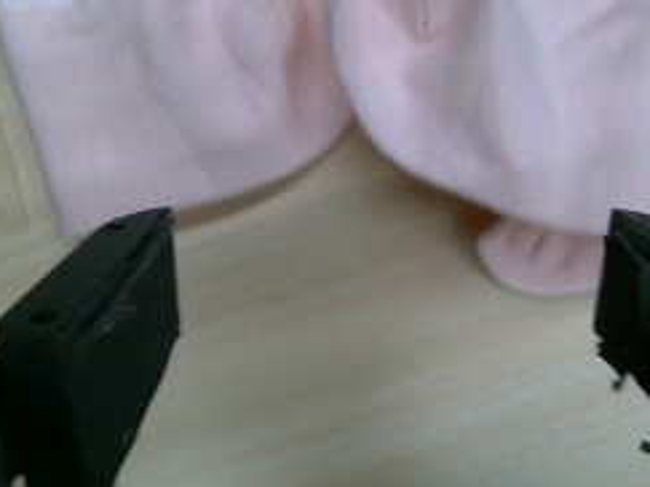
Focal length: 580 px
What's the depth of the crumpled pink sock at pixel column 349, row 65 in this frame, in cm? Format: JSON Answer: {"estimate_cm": 15.1}
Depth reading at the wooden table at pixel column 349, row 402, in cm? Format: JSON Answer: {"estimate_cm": 16.5}
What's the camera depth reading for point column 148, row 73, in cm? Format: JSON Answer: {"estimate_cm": 15.9}
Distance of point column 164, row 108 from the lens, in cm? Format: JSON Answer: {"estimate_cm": 16.4}
